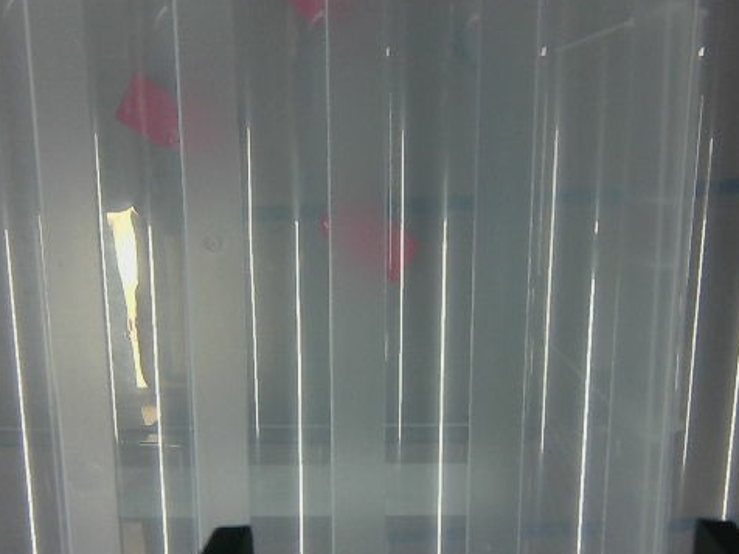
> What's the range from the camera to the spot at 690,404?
The image puts the spot at 690,404 at a depth of 30.2 centimetres.
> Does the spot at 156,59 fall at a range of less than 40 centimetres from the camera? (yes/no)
Yes
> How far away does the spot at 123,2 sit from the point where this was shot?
The camera sees the spot at 123,2 at a depth of 28.7 centimetres.
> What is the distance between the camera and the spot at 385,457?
The distance between the camera and the spot at 385,457 comes out to 31.4 centimetres.
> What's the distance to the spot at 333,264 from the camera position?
The depth of the spot at 333,264 is 30.0 centimetres.
